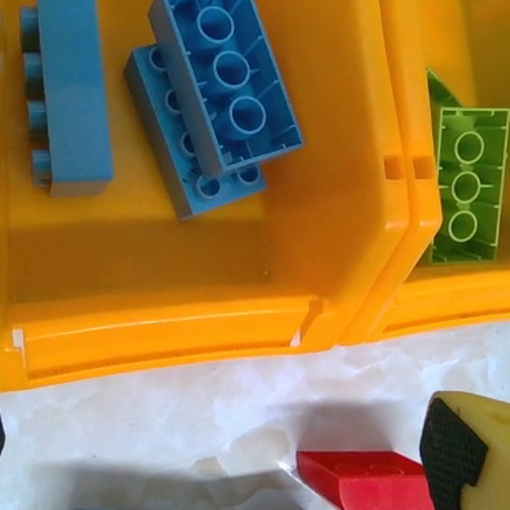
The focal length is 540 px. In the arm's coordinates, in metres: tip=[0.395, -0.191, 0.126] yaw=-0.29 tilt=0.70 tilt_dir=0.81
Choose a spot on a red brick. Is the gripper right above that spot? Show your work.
Red brick: at (372, 488)
Spot straight below the gripper: (120, 366)
Error right in the picture ≈ 0.092 m
Error up in the picture ≈ -0.046 m
Picture right, in the arm's axes = (cos(yaw), sin(yaw)) = (cos(-0.29), sin(-0.29)) = (0.958, -0.286)
Picture up, in the arm's axes = (-sin(yaw), cos(yaw)) = (0.286, 0.958)
Move = error right × picture right + error up × picture up = 0.092 × (0.958, -0.286) + (-0.046) × (0.286, 0.958) = (0.075, -0.070) m
Target = tip + move = (0.395, -0.191) + (0.075, -0.070) = (0.470, -0.261) m
Distance to move = √(0.075² + (-0.070)²) = 0.103 m
Lined up (within 0.02 m)? 0.103 ≥ 0.02, so no
